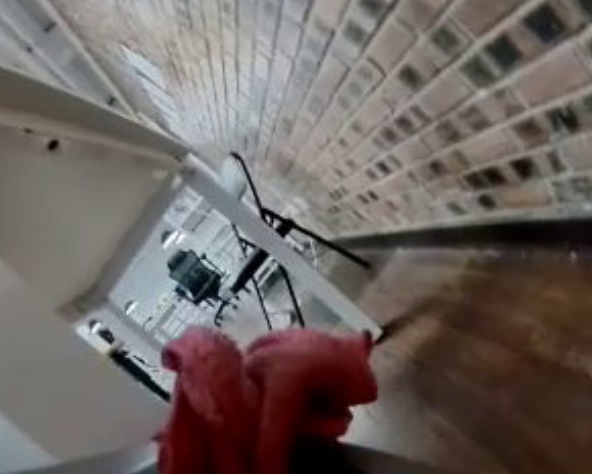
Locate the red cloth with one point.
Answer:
[260, 421]

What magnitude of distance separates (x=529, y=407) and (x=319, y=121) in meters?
0.825

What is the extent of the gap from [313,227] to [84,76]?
2631mm

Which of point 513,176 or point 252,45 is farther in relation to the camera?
point 252,45

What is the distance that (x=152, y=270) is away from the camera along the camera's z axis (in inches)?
166.82

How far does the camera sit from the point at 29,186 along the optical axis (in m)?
0.299

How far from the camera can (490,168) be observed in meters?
0.554

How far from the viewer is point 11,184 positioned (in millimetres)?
264

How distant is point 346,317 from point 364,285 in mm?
411

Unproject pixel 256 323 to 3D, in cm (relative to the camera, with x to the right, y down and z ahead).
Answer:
(-29.4, 65.2, 223.2)

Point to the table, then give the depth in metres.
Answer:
(23, 176), 0.276 metres

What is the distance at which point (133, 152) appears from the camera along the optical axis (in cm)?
48.8

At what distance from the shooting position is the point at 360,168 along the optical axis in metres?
0.951

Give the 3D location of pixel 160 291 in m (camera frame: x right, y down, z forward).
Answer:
(-2.021, 0.781, 4.239)

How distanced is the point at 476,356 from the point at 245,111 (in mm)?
1101

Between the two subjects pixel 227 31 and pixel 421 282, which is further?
pixel 421 282

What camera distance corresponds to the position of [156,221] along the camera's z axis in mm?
804

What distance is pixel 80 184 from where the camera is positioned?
41.1 centimetres

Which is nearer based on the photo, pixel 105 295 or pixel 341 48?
pixel 341 48
